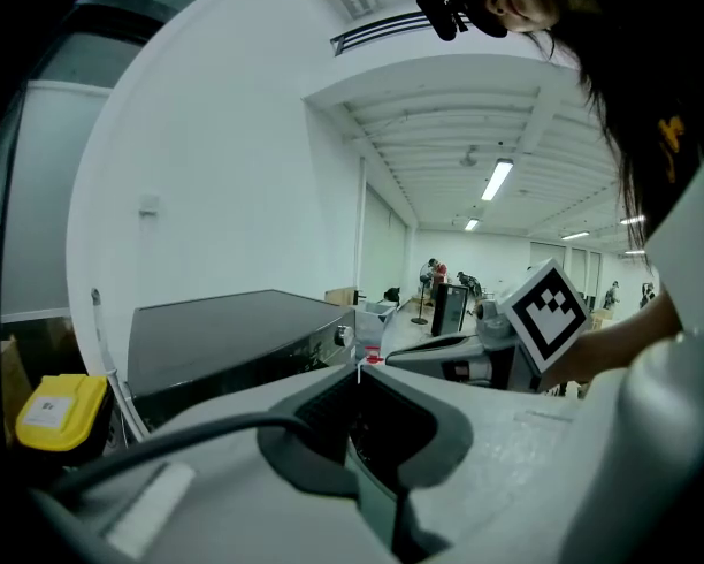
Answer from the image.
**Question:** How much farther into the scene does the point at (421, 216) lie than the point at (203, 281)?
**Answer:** 4.13 meters

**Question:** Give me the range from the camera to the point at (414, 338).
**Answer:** 2.88 meters

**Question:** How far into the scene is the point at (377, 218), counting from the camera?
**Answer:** 3.11 meters

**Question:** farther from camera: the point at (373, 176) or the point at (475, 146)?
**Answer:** the point at (373, 176)

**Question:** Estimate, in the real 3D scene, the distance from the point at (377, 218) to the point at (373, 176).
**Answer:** 0.80 meters

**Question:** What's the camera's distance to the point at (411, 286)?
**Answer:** 5.45 meters

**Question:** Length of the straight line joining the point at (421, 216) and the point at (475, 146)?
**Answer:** 3.41 meters

